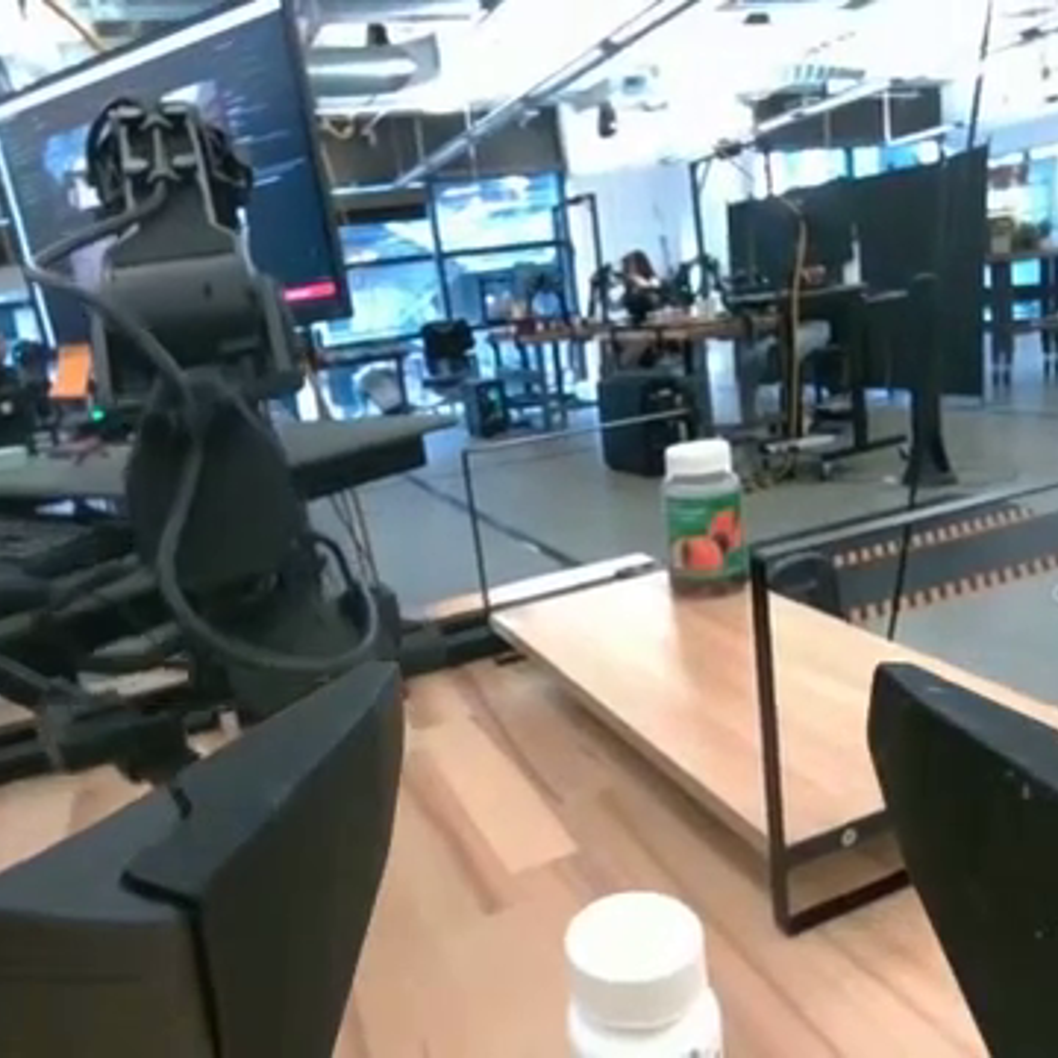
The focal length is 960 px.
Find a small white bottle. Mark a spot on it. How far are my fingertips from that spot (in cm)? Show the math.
Where the fingertips would meet: pixel (649, 697), depth ≈ 10.9 cm
Small white bottle: pixel (645, 1012), depth ≈ 28.1 cm
Forward = object depth − fingertip depth = 28.1 − 10.9 = 17.2 cm
Right of the fingertips ≈ 1.6 cm
Down from the fingertips ≈ 12.3 cm
Straight-line distance = √(forward² + right² + down²) = √(17.2² + 1.6² + 12.3²) = 21.2 cm
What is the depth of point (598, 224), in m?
5.11
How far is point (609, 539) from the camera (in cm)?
346.4
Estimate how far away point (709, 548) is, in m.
0.74
